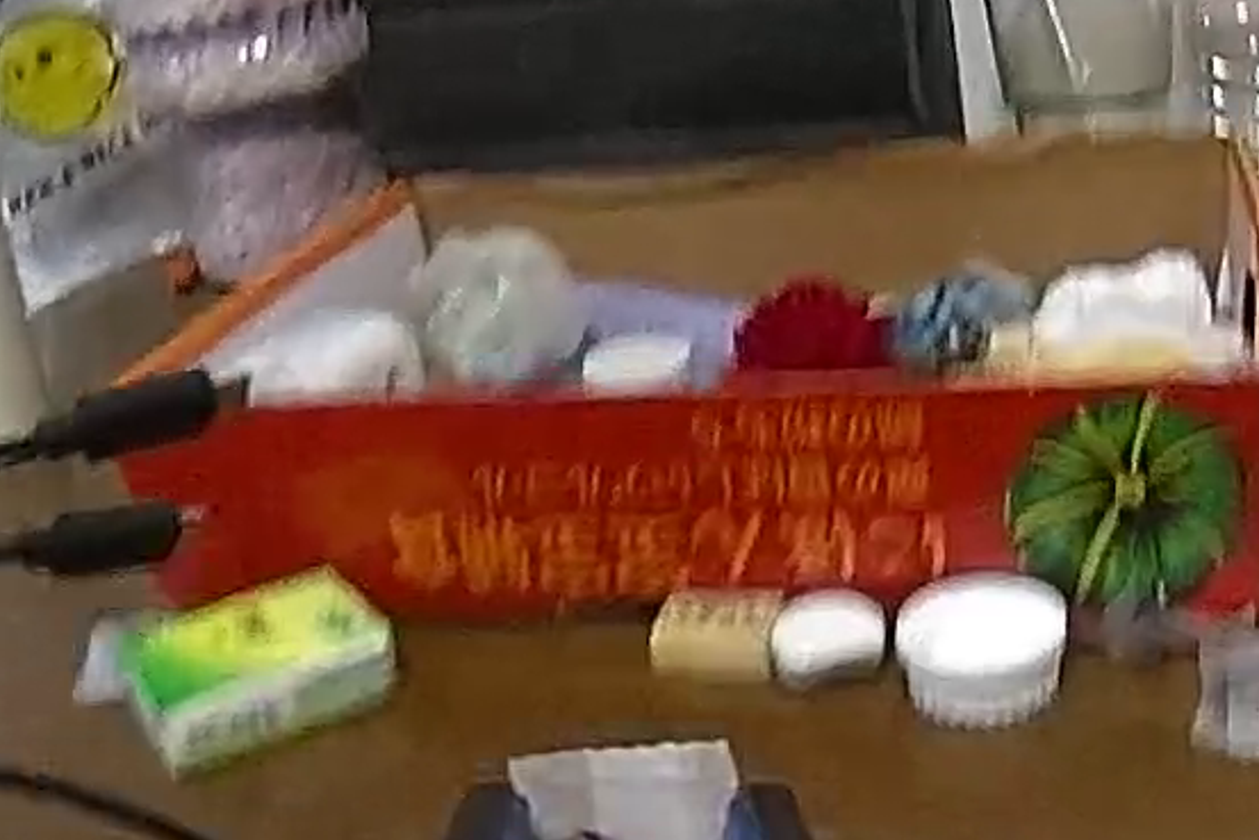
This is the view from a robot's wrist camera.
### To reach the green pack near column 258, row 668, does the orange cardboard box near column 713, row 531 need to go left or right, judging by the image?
left

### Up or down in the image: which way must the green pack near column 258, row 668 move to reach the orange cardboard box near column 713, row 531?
up

